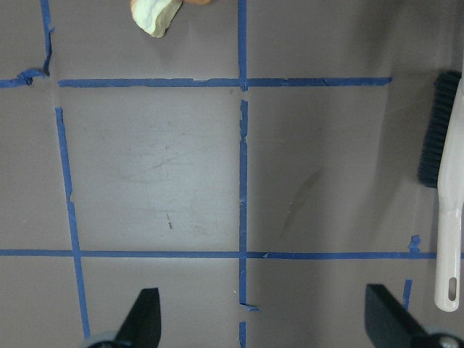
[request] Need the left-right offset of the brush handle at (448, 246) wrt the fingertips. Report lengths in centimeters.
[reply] 23.6 to the right
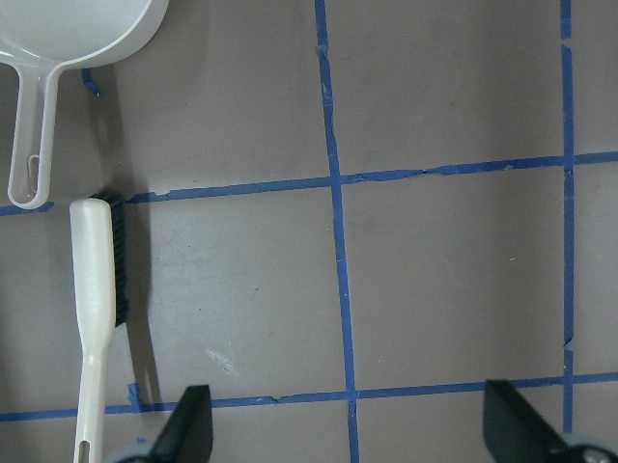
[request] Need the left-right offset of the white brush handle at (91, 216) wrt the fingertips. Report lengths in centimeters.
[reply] 21.9 to the left
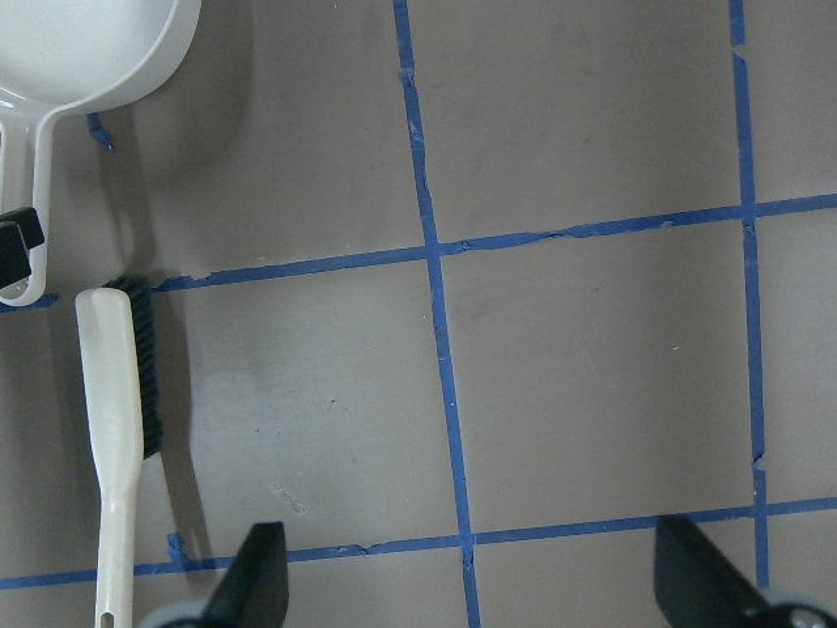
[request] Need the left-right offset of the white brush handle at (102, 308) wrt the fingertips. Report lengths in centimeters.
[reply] 23.7 to the left
